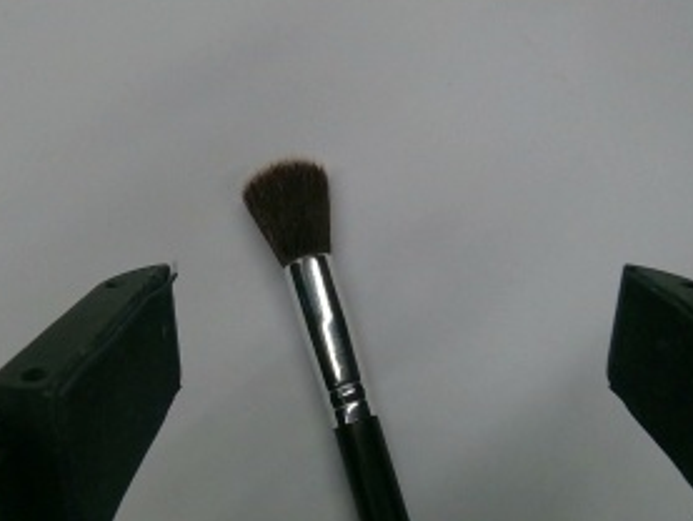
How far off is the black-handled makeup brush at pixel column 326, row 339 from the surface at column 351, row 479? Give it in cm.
4 cm
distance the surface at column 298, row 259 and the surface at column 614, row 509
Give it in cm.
10 cm
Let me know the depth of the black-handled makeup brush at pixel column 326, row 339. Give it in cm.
15 cm
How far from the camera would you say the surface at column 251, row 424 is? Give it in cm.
15 cm
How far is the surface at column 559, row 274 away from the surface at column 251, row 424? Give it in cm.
10 cm
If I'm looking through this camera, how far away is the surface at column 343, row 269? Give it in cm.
16 cm
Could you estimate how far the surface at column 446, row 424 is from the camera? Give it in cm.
15 cm
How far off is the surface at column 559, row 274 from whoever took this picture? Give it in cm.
16 cm
